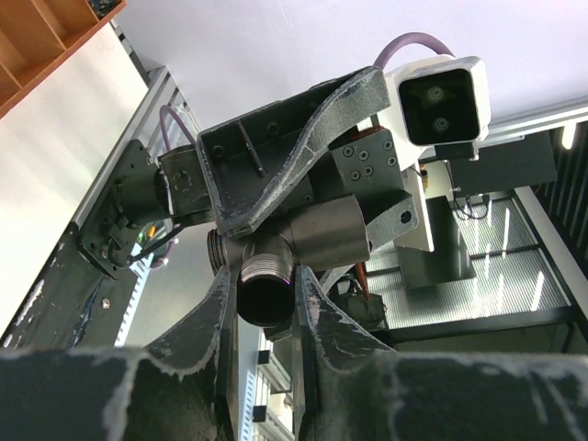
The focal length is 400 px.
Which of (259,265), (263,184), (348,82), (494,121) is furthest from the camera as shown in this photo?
(494,121)

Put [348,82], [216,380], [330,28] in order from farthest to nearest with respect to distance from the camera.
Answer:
[330,28], [348,82], [216,380]

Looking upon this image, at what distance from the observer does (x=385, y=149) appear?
0.733 ft

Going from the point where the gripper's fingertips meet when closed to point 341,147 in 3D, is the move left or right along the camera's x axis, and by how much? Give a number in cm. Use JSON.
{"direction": "right", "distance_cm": 3.5}

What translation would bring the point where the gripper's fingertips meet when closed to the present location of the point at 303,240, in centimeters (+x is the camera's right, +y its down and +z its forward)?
(1.3, -1.1, 0.8)

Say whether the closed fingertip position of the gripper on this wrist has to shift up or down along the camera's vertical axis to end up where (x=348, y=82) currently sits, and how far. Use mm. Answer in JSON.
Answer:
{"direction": "up", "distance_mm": 86}

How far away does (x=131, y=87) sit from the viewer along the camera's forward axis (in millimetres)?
566

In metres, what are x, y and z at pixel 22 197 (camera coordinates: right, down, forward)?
(-0.252, -0.022, 0.352)

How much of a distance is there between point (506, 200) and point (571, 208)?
0.75 meters

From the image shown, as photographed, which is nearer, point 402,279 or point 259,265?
point 259,265

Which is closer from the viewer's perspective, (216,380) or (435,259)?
(216,380)

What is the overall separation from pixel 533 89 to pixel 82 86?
72.7 centimetres

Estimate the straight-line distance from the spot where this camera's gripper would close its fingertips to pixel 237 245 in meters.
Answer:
0.02

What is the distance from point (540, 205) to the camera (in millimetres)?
4342

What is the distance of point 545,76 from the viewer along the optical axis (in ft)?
2.30

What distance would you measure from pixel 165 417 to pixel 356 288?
4345 millimetres

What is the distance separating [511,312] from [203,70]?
415.9 cm

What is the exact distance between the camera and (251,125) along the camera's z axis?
0.20 m

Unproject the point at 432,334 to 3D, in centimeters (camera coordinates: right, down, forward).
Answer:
(138.7, 115.4, 406.4)

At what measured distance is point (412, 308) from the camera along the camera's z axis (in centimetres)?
425.7

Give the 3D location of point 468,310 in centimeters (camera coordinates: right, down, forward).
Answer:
(174.4, 91.1, 407.0)

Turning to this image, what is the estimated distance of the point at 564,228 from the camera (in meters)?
4.06

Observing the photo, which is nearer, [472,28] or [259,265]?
[259,265]

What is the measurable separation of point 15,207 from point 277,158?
29.1 cm

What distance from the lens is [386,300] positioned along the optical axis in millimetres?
4423

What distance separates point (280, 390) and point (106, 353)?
90.7cm

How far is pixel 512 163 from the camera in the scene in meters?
0.91
